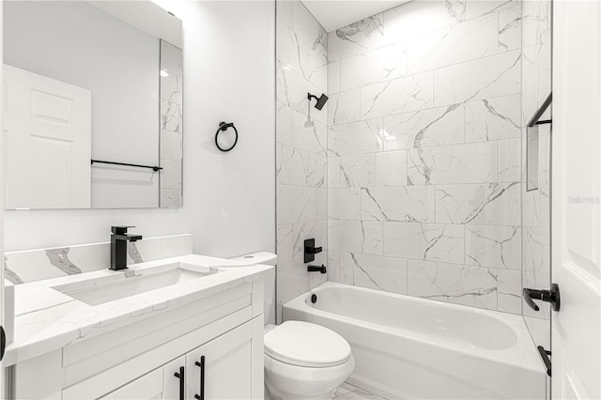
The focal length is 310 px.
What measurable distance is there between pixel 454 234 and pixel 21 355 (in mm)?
2384

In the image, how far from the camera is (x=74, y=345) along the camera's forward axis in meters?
0.69

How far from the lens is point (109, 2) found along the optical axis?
4.15 ft

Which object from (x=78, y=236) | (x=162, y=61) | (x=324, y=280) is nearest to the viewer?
(x=78, y=236)

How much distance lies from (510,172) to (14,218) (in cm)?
259

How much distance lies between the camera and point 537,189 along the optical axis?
1.57 meters

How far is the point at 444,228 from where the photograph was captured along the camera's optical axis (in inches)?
91.8

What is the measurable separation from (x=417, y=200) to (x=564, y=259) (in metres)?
1.71

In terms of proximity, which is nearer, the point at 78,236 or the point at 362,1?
the point at 78,236

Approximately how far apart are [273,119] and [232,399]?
1.67 m

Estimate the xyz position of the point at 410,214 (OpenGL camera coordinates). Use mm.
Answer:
(867, -114, -2453)

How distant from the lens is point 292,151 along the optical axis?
2371 mm

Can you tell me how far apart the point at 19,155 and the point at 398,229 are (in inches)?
90.2

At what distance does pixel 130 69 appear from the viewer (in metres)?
1.34

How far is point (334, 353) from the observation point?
1.56 m

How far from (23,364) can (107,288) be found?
0.54 metres

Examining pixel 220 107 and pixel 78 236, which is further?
pixel 220 107

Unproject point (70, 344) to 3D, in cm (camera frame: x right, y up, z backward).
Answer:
(-49, -31, -67)

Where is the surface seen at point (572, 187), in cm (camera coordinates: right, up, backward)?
(59, 3, -67)

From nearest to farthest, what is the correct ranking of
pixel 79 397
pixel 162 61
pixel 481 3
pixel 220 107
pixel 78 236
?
pixel 79 397 → pixel 78 236 → pixel 162 61 → pixel 220 107 → pixel 481 3

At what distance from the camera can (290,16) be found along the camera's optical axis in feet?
7.79

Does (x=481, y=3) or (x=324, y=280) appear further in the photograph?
(x=324, y=280)

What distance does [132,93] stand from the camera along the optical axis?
1343mm
